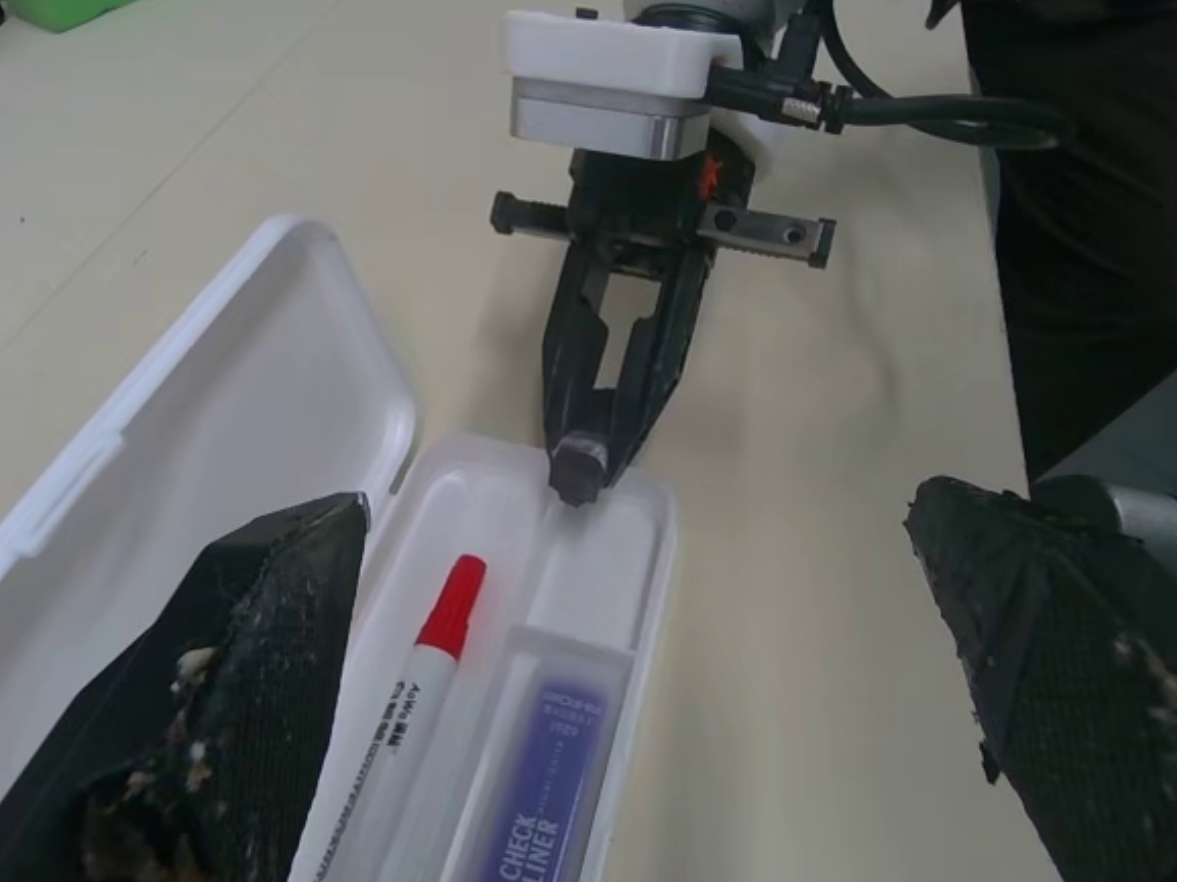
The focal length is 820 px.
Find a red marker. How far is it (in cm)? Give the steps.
Pixel: (369, 817)
Opposite edges: (373, 738), (422, 758)
Apparent size = √((422 - 373)² + (758 - 738)²) = 53 px
Physical size ≈ 1.6 cm
Distance = focal length · physical size / apparent size = 820 · 1.6 / 53 = 24.8 cm
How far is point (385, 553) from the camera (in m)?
0.28
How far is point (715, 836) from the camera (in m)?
0.23
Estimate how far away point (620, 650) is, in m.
0.26
